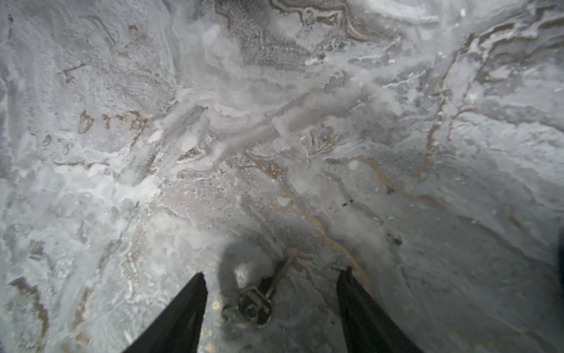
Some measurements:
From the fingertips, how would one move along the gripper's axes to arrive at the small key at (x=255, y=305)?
left: 0.3 inches / down: 0.7 inches / forward: 0.1 inches
